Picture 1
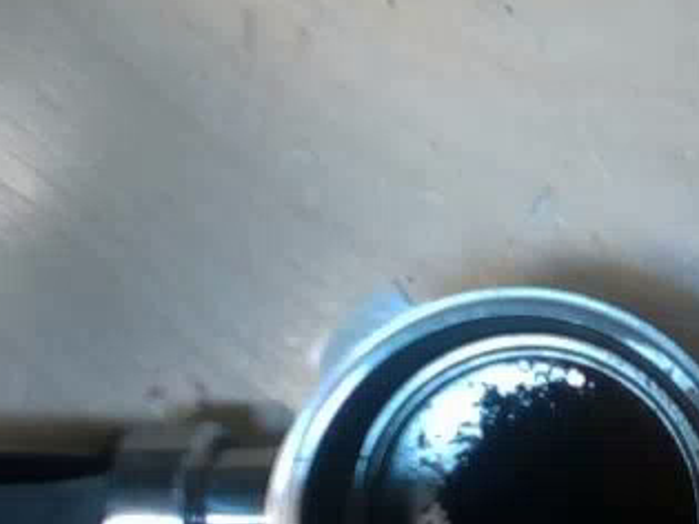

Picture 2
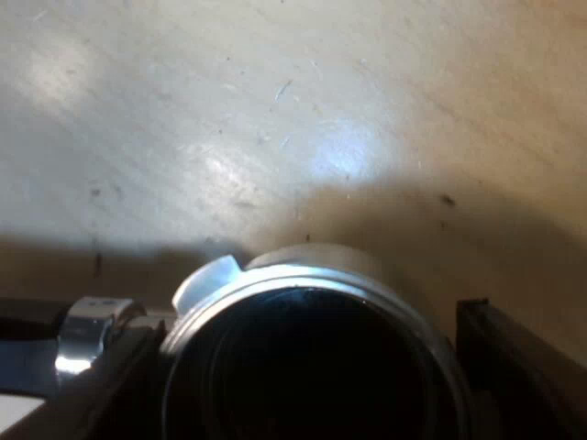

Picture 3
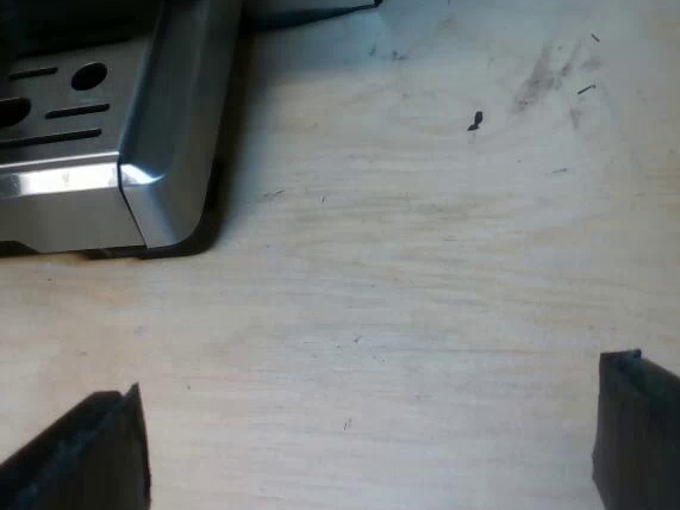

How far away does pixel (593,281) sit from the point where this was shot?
12.0 in
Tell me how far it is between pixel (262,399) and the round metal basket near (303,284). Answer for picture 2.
1.9 in
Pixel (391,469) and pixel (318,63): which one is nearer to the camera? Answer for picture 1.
pixel (391,469)
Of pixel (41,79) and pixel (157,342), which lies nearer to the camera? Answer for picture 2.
pixel (157,342)
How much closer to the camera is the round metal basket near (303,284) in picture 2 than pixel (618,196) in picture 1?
3.6 in
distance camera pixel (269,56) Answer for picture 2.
6.0 in
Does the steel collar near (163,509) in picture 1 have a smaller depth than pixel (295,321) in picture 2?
nope
